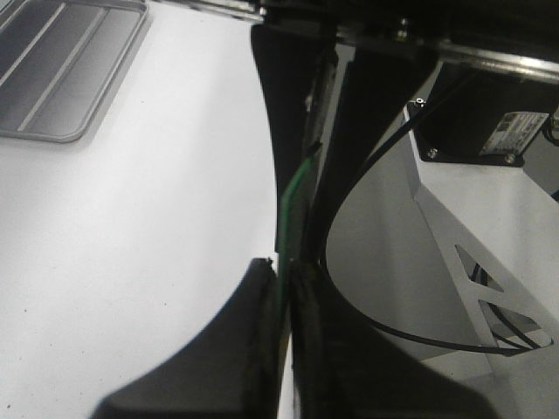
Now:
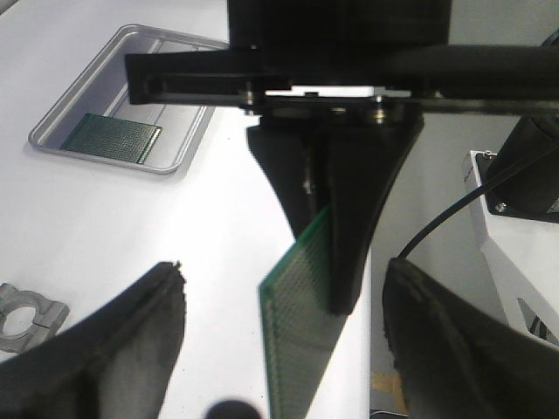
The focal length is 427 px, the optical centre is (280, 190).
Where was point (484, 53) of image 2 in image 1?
moved
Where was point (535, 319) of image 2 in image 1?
[476, 266]
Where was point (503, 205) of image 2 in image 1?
[435, 151]
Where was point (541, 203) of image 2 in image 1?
[472, 146]
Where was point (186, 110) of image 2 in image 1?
[93, 74]
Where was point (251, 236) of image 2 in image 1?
[165, 202]
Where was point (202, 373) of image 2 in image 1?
[105, 352]
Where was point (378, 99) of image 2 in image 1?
moved
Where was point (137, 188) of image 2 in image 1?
[34, 159]
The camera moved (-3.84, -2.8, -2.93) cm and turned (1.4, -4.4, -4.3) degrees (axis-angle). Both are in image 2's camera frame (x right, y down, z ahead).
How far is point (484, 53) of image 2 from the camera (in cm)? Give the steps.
In image 1: it moved, so can't triangulate
Depth ≈ 11.1 cm
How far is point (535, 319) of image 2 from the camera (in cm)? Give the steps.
In image 1: (476, 266)
Lens distortion: small
Without the rotation = (476, 266) rotated by (-1.4, 4.4, 4.3) degrees = (511, 296)
Disparity in x = 511 - 535 = -24 px
Pixels from centre = 511 - 280 = 231 px
Depth = (focal length × move right - pixels from centre × move ahead) / disparity = (427 × (-3.84) - 231 × (-2.93)) / (-24) = (-1639.68 - (-676.83)) / (-24) = -962.85 / (-24) = 40.1 cm
